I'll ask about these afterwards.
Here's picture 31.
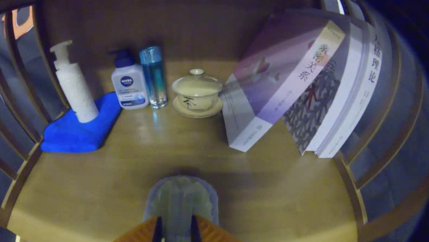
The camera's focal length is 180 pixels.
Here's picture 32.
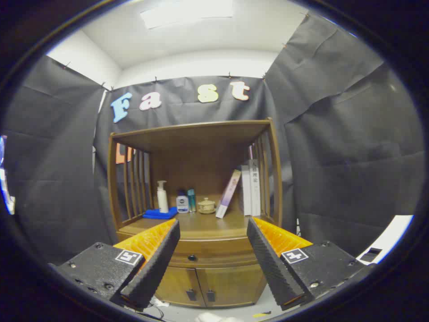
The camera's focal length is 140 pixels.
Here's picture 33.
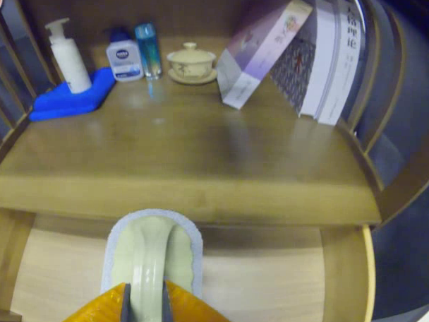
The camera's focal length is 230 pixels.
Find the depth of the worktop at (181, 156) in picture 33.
About 25.3 cm.

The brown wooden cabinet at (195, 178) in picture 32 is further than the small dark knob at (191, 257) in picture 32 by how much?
About 38.7 cm.

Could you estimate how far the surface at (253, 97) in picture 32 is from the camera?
About 129.8 cm.

